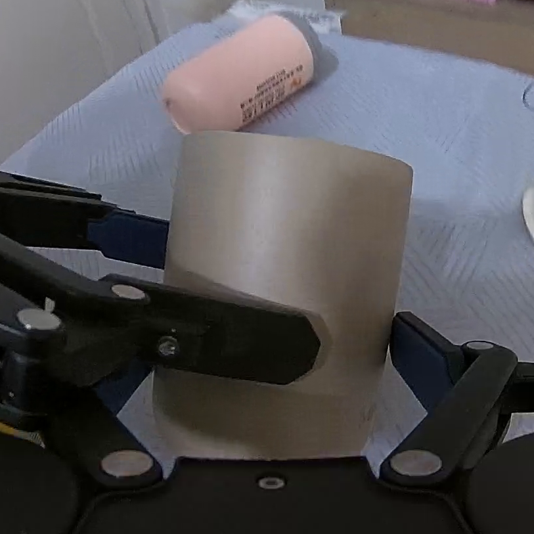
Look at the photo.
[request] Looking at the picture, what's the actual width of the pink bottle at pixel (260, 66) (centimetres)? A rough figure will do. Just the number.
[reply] 6
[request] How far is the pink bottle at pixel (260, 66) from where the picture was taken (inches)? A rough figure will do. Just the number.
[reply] 12
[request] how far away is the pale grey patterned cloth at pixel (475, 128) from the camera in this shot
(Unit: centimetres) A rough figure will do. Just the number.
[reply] 30
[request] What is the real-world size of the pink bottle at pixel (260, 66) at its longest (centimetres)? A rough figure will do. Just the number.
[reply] 12
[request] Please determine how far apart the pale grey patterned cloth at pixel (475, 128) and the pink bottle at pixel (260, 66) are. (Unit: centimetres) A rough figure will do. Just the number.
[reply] 15
